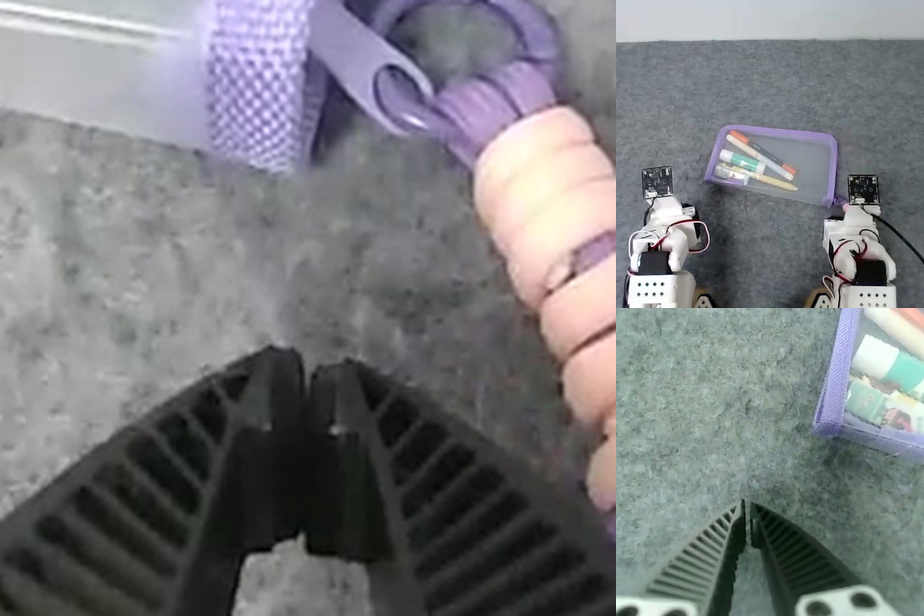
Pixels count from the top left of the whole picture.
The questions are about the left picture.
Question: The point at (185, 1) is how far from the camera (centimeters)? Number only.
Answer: 14.2

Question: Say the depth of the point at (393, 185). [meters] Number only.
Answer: 0.140

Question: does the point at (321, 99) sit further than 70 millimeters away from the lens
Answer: yes

